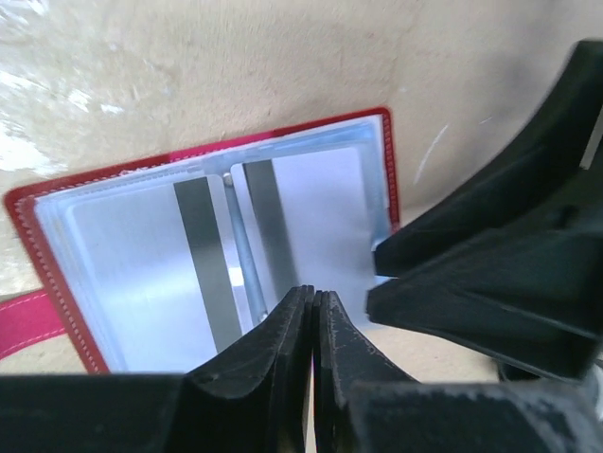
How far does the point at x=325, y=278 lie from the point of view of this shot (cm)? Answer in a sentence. The estimated depth of the point at x=325, y=278 from the camera is 20 cm.
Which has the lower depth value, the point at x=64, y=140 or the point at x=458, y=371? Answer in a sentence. In the depth comparison of the point at x=64, y=140 and the point at x=458, y=371, the closer one is the point at x=64, y=140.
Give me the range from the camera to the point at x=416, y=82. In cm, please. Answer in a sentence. The depth of the point at x=416, y=82 is 20 cm.
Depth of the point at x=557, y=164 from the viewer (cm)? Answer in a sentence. The point at x=557, y=164 sits 15 cm from the camera.
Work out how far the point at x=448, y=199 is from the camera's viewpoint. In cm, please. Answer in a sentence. The range from the camera to the point at x=448, y=199 is 17 cm.
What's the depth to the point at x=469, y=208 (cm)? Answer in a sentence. The camera sees the point at x=469, y=208 at a depth of 16 cm.
